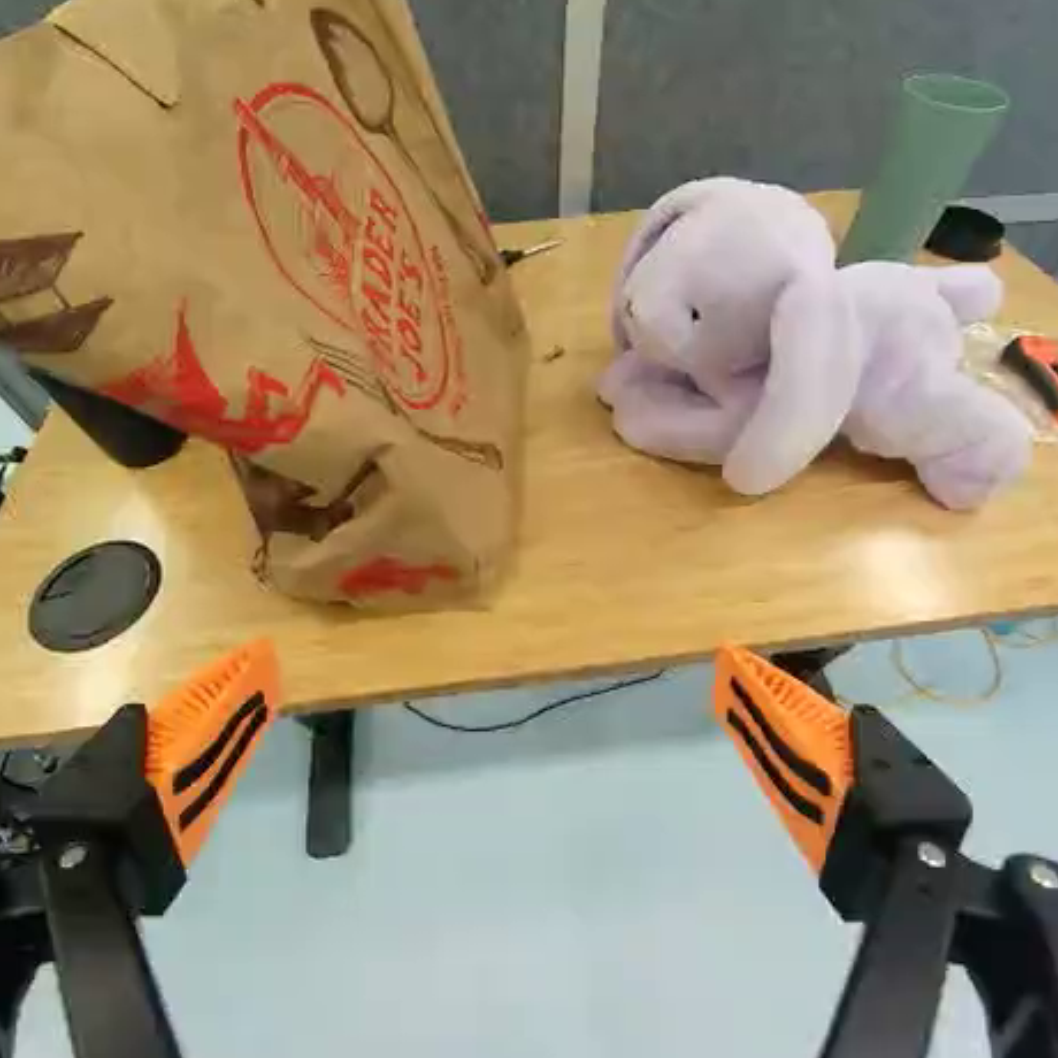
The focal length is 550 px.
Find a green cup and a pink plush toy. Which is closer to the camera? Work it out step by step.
Green cup: pixel (948, 118), depth: about 46.8 cm
Pink plush toy: pixel (760, 353), depth: about 34.6 cm
Depths: 34.6 < 46.8
Answer: pink plush toy
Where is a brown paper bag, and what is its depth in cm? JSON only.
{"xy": [192, 192], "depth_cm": 20.5}
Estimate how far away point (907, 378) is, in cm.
36.4
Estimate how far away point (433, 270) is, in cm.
41.3
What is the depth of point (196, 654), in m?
0.376
